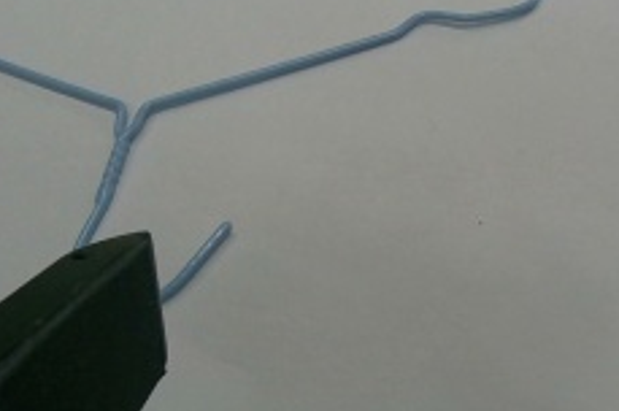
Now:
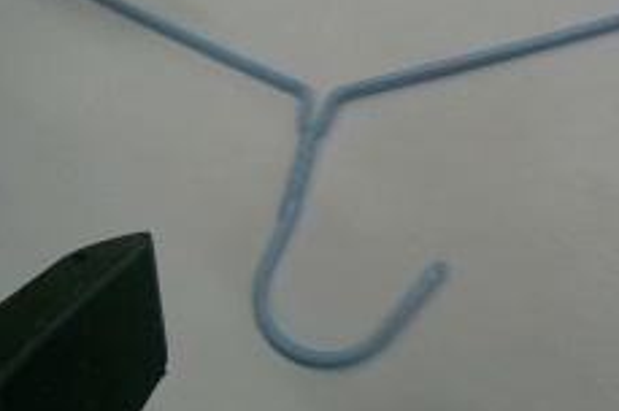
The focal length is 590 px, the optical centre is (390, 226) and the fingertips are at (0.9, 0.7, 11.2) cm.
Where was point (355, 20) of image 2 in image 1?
[165, 50]
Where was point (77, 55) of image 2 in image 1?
out of view
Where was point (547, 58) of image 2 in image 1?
[322, 69]
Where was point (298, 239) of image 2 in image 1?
[112, 216]
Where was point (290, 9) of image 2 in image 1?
[109, 44]
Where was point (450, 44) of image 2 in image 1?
[243, 64]
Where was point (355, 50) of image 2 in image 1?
[164, 72]
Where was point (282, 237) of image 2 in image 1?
[98, 215]
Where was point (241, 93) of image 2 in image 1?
[65, 111]
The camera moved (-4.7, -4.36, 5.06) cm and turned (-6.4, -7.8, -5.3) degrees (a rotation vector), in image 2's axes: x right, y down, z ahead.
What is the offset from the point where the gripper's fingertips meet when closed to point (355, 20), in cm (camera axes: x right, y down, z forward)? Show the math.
In image 1: (165, 50)
Lens distortion: small
Without the rotation = (165, 50) rotated by (6.4, 7.8, 5.3) degrees = (266, -33)
Shift in x = 266 − 355 = -89 px
Pixels from centre = 266 − 390 = -124 px
Depth = (focal length × move right − pixels from centre × move ahead) ÷ shift = (590 × (-4.7) − (-124) × 5.06) ÷ (-89) = (-2773 − (-627.44)) ÷ (-89) = -2145.56 ÷ (-89) = 24.1 cm
Right of the camera = (x − centre x) × depth ÷ focal length = (355 − 390) × 24.1 ÷ 590 = -1.4 cm
Down from the camera = (y − centre y) × depth ÷ focal length = (20 − 226) × 24.1 ÷ 590 = -8.4 cm
From the fingertips = (right, down, depth) − fingertips = (-1.4, -8.4, 24.1) − (0.9, 0.7, 11.2) = (-2.3, -9.1, 12.9) cm
Between the fingers? no
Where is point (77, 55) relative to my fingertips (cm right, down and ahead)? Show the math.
In image 1: out of view, so can't triangulate
Estimated depth ≈ 23.9 cm
Right of the camera = (x − centre x) × depth ÷ focal length = (77 − 390) × 23.9 ÷ 590 = -12.7 cm
Down from the camera = (y − centre y) × depth ÷ focal length = (55 − 226) × 23.9 ÷ 590 = -6.9 cm
From the fingertips = (right, down, depth) − fingertips = (-12.7, -6.9, 23.9) − (0.9, 0.7, 11.2) = (-13.6, -7.6, 12.7) cm
Between the fingers? no
